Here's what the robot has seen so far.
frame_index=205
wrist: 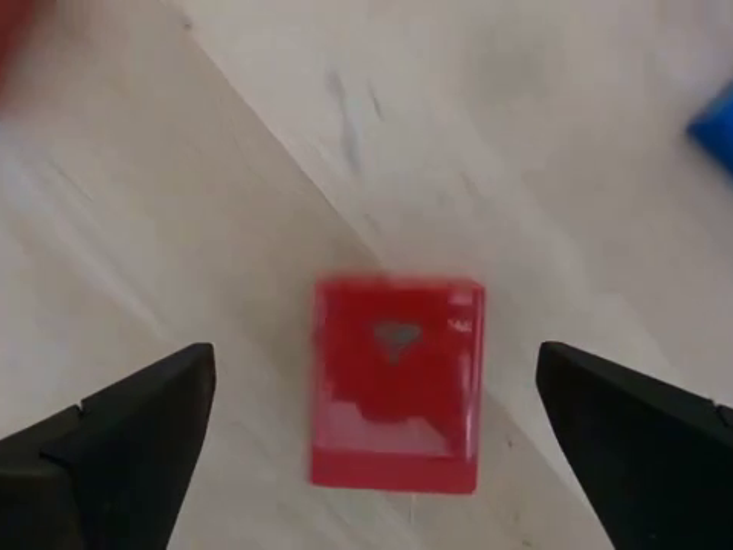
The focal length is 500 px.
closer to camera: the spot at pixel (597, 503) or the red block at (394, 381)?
spot at pixel (597, 503)
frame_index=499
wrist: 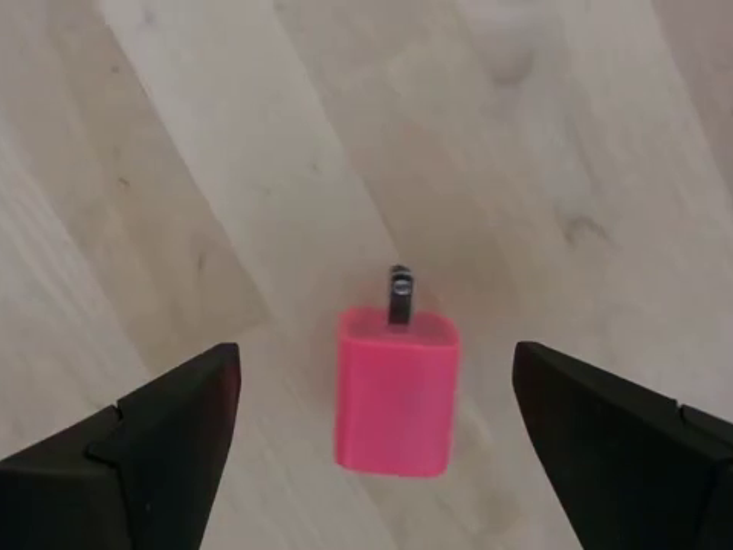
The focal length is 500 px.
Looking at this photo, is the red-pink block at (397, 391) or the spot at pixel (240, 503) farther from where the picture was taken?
spot at pixel (240, 503)
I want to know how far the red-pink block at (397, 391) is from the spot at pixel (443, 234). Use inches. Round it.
2
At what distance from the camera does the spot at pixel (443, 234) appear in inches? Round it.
6
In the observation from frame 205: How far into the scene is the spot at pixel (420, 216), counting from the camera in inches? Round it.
6
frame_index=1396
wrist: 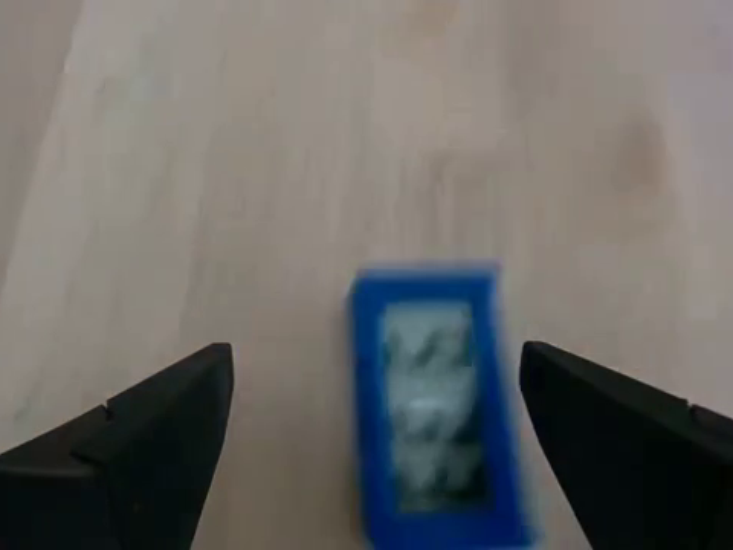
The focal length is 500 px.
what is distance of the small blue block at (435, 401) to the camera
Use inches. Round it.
5
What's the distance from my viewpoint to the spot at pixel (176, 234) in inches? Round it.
5
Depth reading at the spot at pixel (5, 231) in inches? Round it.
5
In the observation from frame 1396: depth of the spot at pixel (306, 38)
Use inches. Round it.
7
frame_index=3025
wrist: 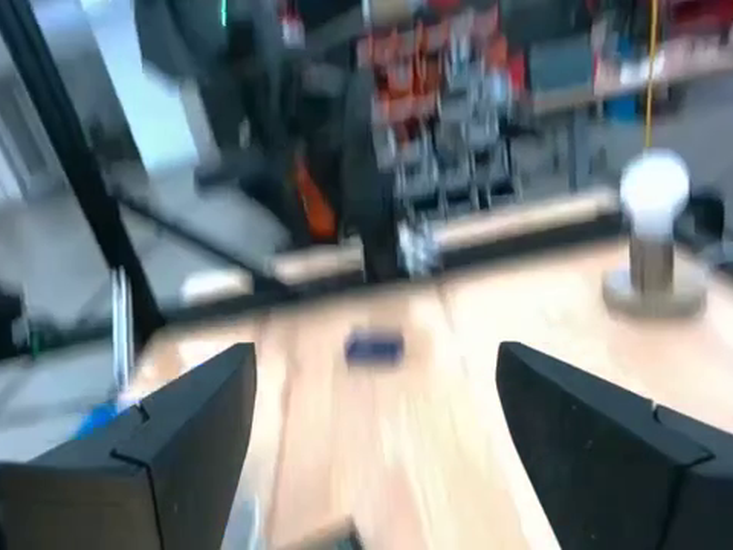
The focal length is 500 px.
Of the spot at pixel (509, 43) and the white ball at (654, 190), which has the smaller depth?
white ball at (654, 190)
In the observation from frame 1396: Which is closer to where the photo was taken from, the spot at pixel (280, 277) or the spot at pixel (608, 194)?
spot at pixel (280, 277)
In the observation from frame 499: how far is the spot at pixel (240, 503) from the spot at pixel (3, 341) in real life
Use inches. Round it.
4
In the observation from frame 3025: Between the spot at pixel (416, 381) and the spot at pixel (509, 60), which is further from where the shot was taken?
spot at pixel (509, 60)
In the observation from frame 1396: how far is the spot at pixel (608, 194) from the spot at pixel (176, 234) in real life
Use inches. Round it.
5
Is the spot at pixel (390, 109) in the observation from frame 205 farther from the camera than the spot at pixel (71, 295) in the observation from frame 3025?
No
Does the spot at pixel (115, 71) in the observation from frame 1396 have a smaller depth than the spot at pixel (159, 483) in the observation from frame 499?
No
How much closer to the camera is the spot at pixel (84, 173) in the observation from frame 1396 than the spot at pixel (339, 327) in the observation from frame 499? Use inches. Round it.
1
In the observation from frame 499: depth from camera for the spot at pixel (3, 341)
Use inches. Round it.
7
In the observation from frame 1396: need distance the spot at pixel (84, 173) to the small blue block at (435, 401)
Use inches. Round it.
5
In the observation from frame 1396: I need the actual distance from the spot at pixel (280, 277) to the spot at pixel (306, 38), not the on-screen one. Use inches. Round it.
3
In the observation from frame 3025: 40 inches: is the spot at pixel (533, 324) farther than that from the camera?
No
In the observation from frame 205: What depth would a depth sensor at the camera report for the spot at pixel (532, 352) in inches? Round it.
6
